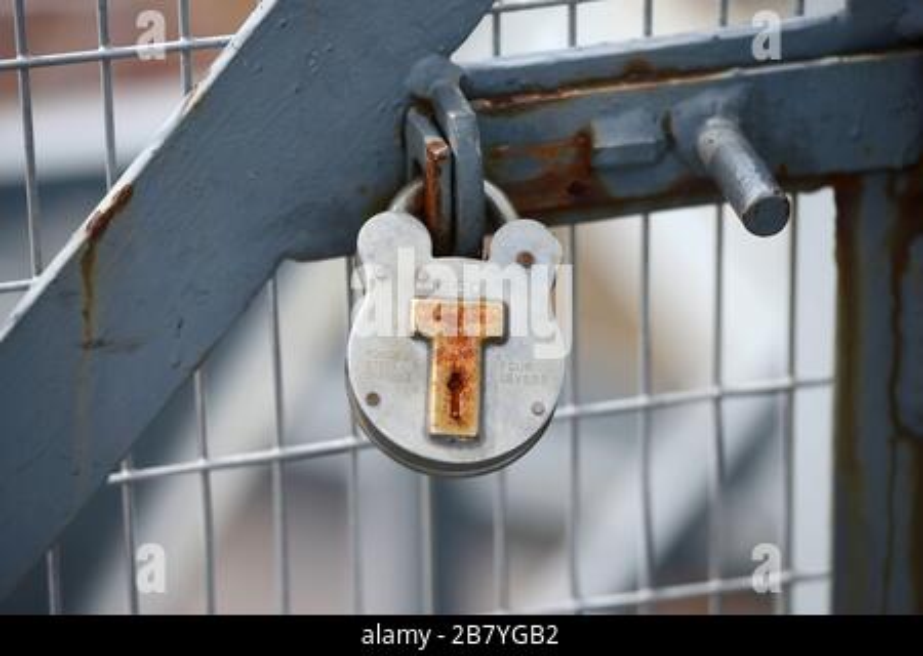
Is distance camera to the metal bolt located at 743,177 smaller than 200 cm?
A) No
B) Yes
B)
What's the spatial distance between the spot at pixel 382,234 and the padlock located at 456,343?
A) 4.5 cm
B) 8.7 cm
A)
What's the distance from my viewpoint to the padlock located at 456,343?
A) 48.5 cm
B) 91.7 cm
B)
